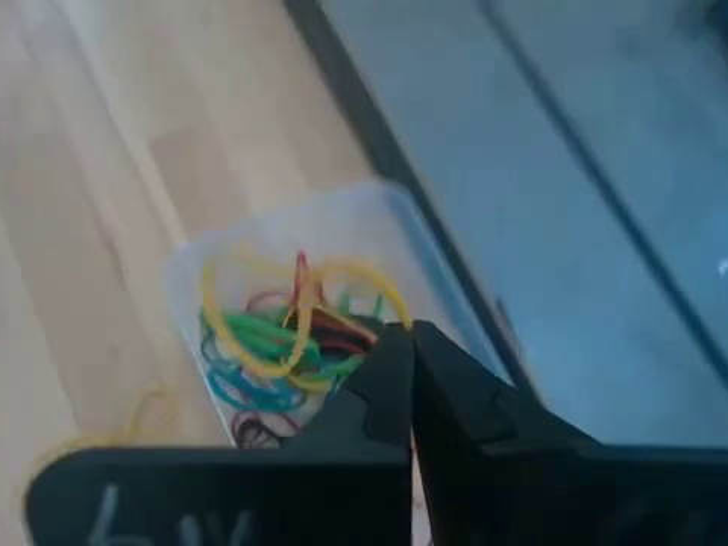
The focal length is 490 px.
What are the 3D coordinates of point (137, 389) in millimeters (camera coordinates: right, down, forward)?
(-132, 67, 281)

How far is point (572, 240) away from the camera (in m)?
0.437

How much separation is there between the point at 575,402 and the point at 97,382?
0.328 meters

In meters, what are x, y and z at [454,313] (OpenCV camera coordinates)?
(0.066, 0.030, 0.366)

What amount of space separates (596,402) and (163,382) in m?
0.314

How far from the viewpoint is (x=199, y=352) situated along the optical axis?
29.8cm

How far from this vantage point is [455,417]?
67mm

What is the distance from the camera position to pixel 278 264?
33.6 centimetres

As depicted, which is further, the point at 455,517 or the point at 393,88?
the point at 393,88

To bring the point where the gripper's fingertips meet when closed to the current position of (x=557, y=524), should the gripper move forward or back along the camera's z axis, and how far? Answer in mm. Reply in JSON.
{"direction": "back", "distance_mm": 68}

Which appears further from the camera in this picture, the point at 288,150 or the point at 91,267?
the point at 288,150

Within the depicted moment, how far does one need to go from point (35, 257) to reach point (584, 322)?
0.396 metres

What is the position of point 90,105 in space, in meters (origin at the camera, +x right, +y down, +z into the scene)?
(-0.187, -0.115, 0.330)

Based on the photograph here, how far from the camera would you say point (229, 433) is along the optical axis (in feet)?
0.945

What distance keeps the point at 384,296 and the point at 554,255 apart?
164mm

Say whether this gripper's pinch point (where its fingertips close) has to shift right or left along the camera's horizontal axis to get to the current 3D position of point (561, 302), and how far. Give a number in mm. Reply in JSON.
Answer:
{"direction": "right", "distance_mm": 153}

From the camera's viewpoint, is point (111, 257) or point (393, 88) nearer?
point (111, 257)

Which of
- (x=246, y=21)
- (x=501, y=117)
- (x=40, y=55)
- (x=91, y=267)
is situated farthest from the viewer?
(x=501, y=117)

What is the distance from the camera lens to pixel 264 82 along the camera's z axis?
38.5 centimetres

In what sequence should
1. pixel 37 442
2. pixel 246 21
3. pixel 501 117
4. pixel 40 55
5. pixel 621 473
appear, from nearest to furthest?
pixel 621 473
pixel 37 442
pixel 40 55
pixel 246 21
pixel 501 117

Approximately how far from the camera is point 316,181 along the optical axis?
36.9 cm

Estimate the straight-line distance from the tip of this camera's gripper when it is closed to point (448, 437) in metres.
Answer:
0.041

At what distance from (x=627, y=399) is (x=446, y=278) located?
180 mm

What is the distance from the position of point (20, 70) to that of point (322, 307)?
0.258m

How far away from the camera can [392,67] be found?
0.444 meters

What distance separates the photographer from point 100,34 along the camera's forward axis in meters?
0.351

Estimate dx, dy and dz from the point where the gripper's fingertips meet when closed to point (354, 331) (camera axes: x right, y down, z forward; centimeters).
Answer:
(-1.3, 1.7, 19.7)
